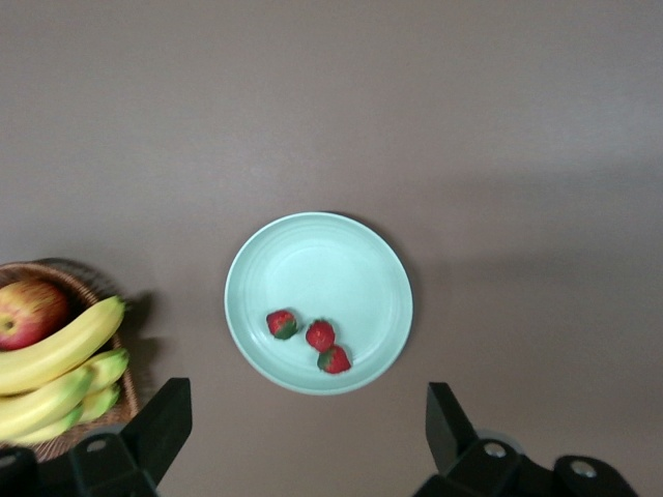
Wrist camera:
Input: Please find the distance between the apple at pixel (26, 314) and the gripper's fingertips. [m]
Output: 0.391
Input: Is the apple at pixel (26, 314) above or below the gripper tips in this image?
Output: above
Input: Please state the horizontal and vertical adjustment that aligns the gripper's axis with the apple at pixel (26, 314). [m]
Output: left by 0.307 / down by 0.022
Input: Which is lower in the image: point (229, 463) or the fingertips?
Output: point (229, 463)
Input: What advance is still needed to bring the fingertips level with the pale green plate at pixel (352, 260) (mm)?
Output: 267
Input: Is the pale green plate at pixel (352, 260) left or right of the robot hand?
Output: right
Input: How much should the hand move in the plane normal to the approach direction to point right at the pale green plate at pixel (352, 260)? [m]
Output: right by 0.029 / up by 0.031
